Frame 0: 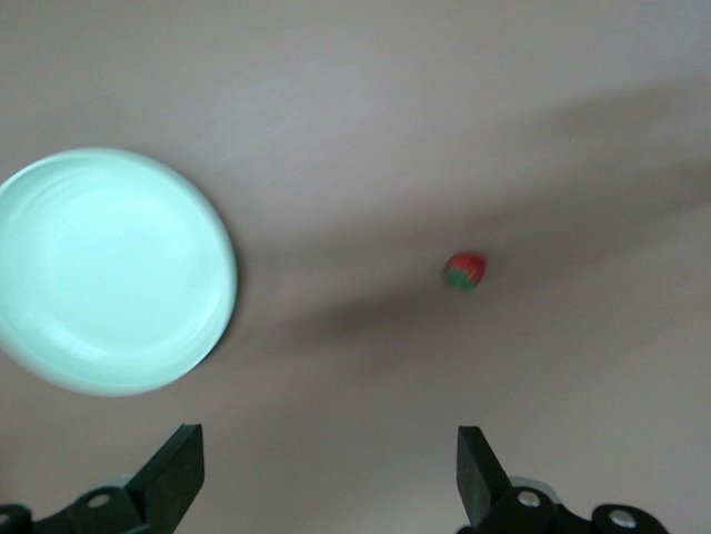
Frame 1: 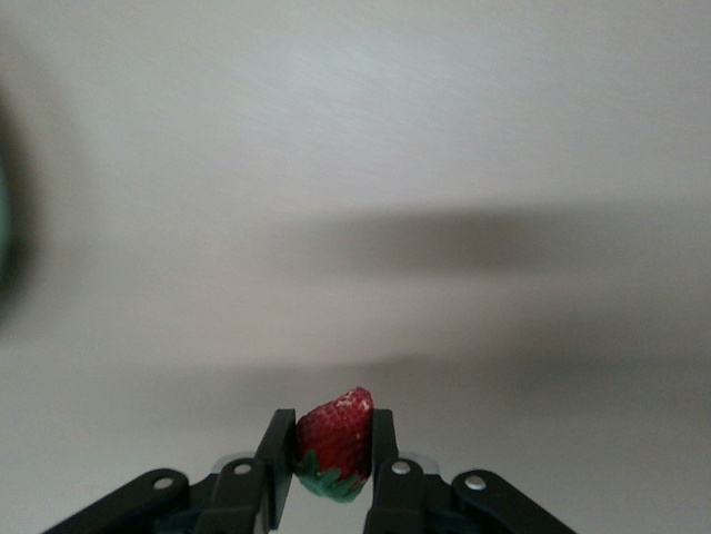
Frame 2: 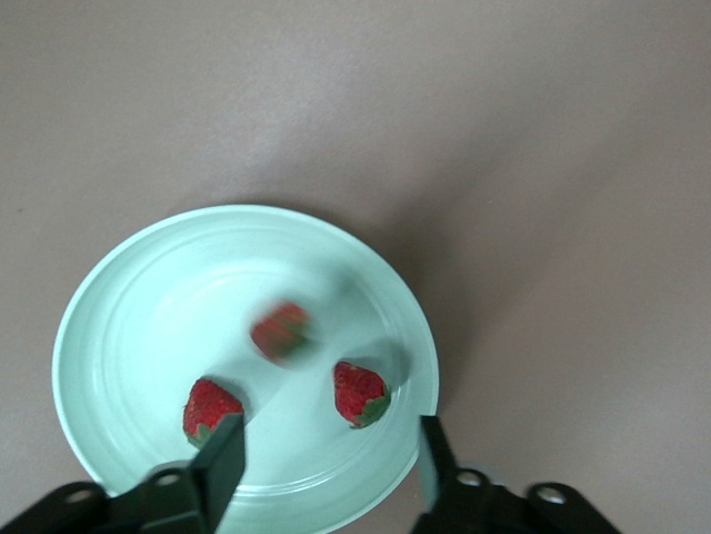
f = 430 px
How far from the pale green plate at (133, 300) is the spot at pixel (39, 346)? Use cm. The actual distance between the spot at pixel (39, 346) and the pale green plate at (133, 300) is close to 6.6 centimetres.
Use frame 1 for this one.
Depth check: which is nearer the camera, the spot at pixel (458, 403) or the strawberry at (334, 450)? Looking at the spot at pixel (458, 403) and the strawberry at (334, 450), the camera sits closer to the strawberry at (334, 450).
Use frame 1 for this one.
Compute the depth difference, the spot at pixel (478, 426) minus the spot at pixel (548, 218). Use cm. How much farther the spot at pixel (478, 426) is than the spot at pixel (548, 218) from the camera: 2.8 centimetres.
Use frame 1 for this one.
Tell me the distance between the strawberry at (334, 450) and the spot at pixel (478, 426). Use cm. The real-world distance between the strawberry at (334, 450) and the spot at pixel (478, 426) is approximately 9.9 centimetres.
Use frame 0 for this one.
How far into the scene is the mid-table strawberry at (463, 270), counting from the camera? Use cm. The distance from the camera to the mid-table strawberry at (463, 270) comes out to 36.9 centimetres.
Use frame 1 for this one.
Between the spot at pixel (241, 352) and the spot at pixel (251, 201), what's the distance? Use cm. From the spot at pixel (241, 352) to the spot at pixel (251, 201) it is 7.8 centimetres.
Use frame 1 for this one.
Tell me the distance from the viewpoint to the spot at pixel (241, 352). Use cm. The image puts the spot at pixel (241, 352) at a depth of 22.2 centimetres.
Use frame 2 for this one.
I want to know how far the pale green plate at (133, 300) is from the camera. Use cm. The scene depth at the pale green plate at (133, 300) is 22.3 centimetres.
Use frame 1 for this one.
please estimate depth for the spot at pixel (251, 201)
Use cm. In camera coordinates, the spot at pixel (251, 201) has a depth of 20.3 centimetres.
